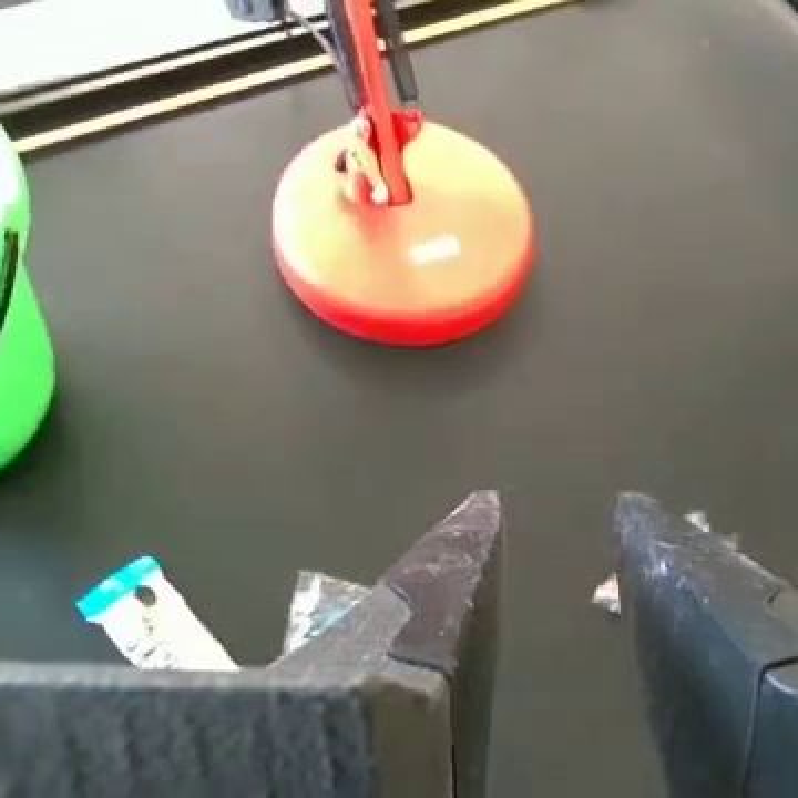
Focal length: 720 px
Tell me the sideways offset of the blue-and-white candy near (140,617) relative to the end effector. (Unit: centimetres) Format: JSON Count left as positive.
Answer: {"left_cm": 16.6}
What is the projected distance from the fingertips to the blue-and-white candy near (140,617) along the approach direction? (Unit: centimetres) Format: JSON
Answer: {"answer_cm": 16.0}
